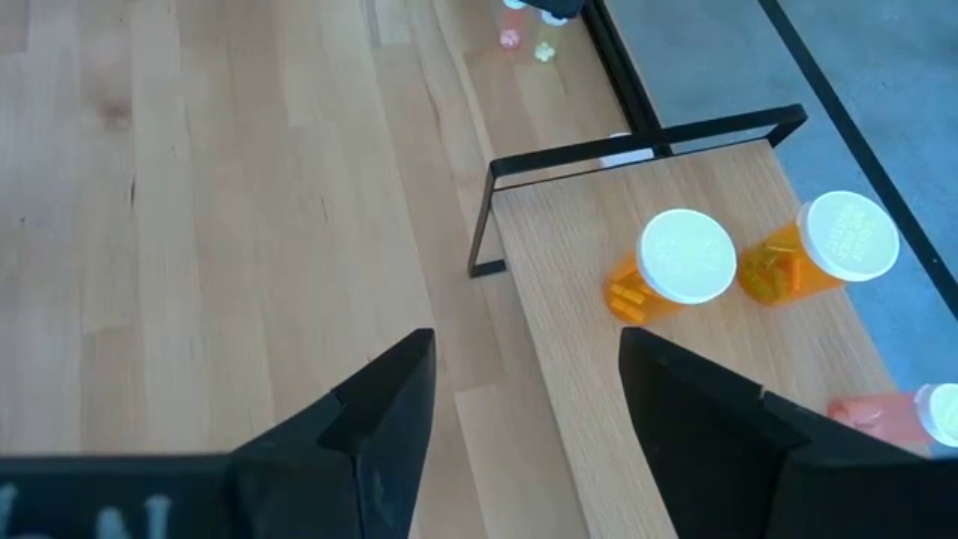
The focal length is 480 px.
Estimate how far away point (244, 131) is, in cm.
46.2
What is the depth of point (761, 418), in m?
0.064
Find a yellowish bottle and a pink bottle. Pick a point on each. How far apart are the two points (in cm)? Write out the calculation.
Yellowish bottle: pixel (674, 276), depth ~ 22.2 cm
Pink bottle: pixel (906, 418), depth ~ 22.8 cm
Difference in the image plane ~ 13.3 cm
Depth difference = 22.8 - 22.2 = 0.6 cm
Distance = sqrt(difference in the image plane**2 + depth difference**2) = sqrt(13.3**2 + 0.6**2) = 13.3 cm
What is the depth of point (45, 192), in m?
0.425
